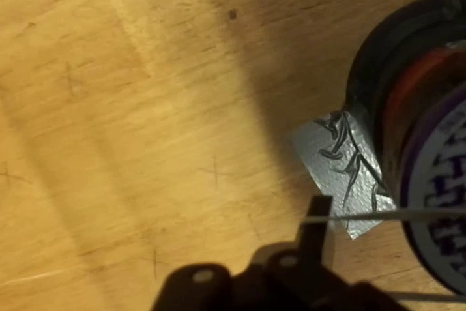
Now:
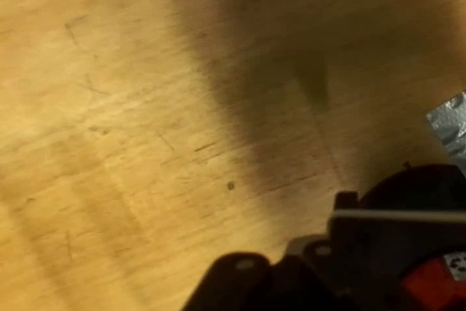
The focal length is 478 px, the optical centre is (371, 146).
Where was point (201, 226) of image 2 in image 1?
[202, 61]
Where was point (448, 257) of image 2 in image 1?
moved
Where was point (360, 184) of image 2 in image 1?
[368, 15]
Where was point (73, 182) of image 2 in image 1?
[74, 5]
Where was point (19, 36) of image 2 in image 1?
out of view
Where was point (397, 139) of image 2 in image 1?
out of view
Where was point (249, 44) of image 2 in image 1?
out of view
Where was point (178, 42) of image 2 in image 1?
out of view
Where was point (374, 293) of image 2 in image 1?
on the gripper
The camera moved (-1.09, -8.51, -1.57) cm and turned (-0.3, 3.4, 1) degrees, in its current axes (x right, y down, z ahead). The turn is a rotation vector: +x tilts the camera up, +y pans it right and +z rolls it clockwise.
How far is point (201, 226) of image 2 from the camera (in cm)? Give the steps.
In image 1: (202, 61)
Lens distortion: small
Corrected for the turn = (202, 61) rotated by (0.3, -3.4, -1) degrees = (168, 60)
Shift in y = 60 − 226 = -166 px
Pixels from centre = 60 − 146 = -86 px
Depth = (focal length × move down − pixels from centre × move ahead) ÷ shift = (478 × (-8.51) − (-86) × (-1.57)) ÷ (-166) = (-4067.78 − 135.02) ÷ (-166) = -4202.8 ÷ (-166) = 25.3 cm
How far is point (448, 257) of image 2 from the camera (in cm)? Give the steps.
In image 1: it moved, so can't triangulate
Estimated depth ≈ 18.5 cm
